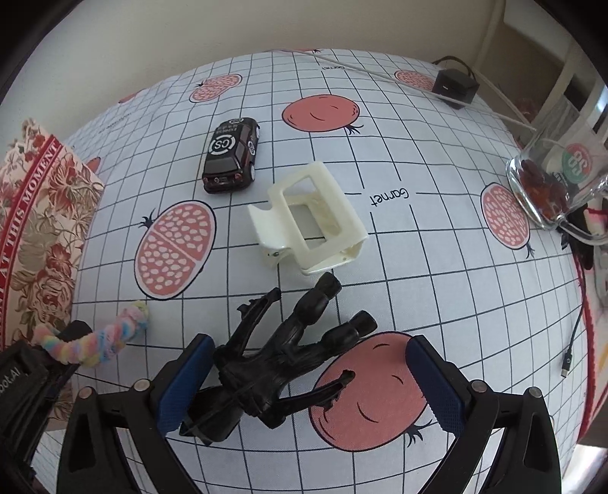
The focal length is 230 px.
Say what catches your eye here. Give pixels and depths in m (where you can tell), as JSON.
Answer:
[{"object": "tabletop", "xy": [437, 265], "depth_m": 0.129}, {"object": "glass mug", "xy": [551, 182]}]

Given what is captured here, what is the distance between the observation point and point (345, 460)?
0.308 ft

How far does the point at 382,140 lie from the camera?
16.3 cm

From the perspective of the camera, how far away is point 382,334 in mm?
117

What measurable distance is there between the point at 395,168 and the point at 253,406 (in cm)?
17.2

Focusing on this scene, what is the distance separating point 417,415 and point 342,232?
10.8 centimetres

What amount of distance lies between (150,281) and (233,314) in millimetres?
65

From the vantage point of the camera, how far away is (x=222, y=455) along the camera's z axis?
0.308ft

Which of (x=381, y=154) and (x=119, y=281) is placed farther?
(x=381, y=154)

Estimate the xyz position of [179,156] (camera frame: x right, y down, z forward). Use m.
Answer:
(-0.110, -0.096, 0.162)

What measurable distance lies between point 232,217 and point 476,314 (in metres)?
0.17

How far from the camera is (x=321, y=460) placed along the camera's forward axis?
9.4cm

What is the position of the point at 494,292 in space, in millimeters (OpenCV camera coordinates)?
(127, 16, 122)

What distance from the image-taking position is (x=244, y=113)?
0.18 meters

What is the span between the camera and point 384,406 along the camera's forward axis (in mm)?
104

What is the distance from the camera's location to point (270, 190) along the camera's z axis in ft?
0.39

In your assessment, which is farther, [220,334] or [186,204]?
[186,204]

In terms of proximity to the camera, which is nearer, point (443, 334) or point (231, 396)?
point (231, 396)
